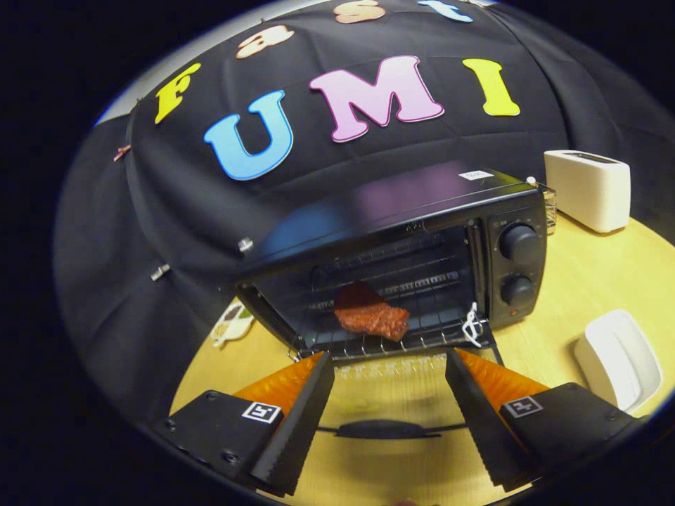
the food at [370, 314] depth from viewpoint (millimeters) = 223
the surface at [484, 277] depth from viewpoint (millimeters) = 176
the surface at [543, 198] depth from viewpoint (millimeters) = 122
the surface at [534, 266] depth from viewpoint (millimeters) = 156
